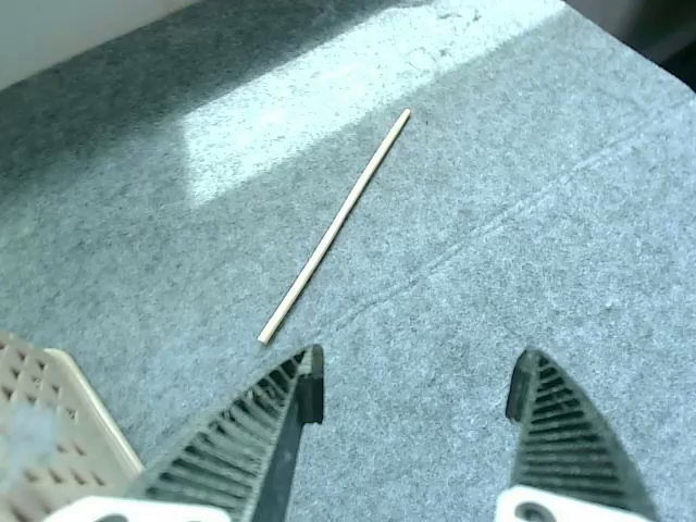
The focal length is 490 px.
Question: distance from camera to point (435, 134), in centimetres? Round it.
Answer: approximately 34 cm

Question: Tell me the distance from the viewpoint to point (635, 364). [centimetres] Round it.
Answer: approximately 27 cm

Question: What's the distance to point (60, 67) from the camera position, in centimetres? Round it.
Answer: approximately 38 cm

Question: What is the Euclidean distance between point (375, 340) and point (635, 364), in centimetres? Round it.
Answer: approximately 14 cm

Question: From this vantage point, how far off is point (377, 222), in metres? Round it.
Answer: approximately 0.31 m

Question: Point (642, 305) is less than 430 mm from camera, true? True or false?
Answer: true

